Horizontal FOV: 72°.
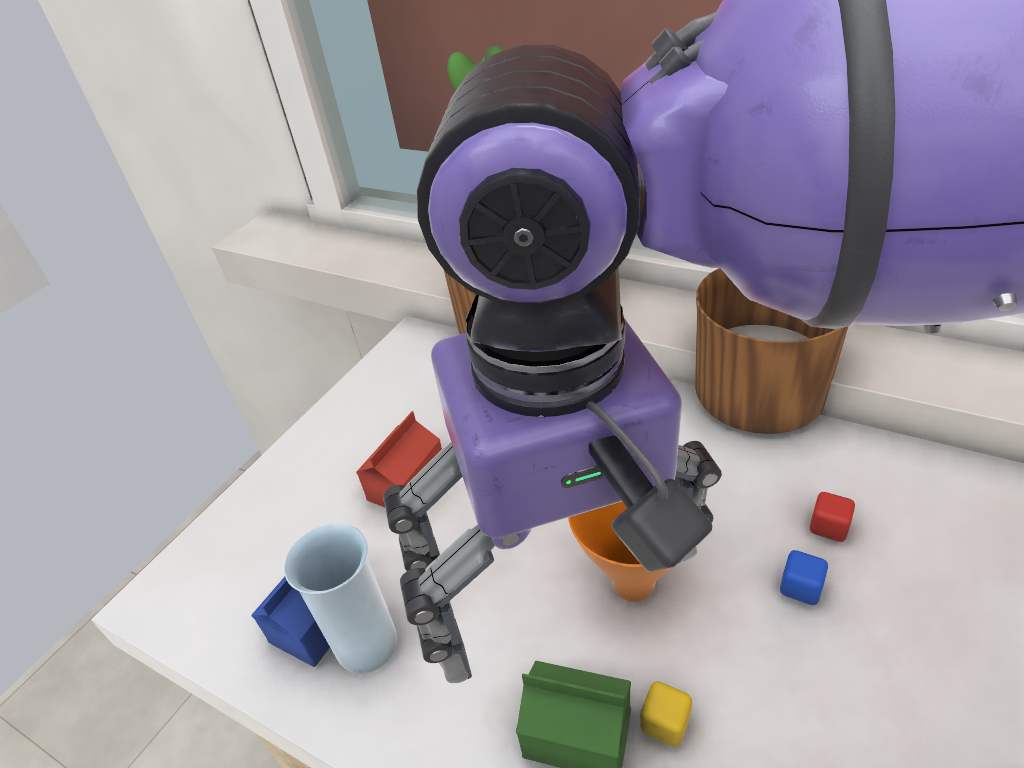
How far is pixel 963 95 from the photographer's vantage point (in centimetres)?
16.2

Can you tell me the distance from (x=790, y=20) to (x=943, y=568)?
63.1cm

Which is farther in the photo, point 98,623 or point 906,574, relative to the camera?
point 98,623

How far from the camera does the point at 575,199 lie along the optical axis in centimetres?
20.3

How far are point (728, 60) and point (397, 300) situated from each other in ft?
2.933

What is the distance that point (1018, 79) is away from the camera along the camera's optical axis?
159 millimetres

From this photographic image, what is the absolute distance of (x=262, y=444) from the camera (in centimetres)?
194.2

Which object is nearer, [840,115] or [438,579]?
[840,115]

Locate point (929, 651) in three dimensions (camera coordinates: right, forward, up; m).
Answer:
(0.351, 0.593, -0.225)

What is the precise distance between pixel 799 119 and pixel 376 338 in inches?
49.27

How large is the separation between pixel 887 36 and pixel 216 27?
1.163 metres

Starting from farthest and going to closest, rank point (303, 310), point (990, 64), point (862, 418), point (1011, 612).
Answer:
point (303, 310) → point (862, 418) → point (1011, 612) → point (990, 64)

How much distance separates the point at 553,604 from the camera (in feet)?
2.188

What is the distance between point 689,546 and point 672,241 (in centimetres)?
10.4

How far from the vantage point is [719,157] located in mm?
197

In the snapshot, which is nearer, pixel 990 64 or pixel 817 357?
pixel 990 64

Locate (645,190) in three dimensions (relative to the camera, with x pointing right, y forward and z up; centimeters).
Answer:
(4.2, 22.1, 6.0)

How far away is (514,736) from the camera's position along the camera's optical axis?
1.898 feet

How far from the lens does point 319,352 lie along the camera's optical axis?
1.512 meters

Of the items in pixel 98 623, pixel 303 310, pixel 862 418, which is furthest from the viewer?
pixel 303 310

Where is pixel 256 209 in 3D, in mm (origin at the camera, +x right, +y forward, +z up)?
(-475, 1312, 324)

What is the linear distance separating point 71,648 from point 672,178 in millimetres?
2005

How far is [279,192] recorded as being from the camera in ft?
4.104
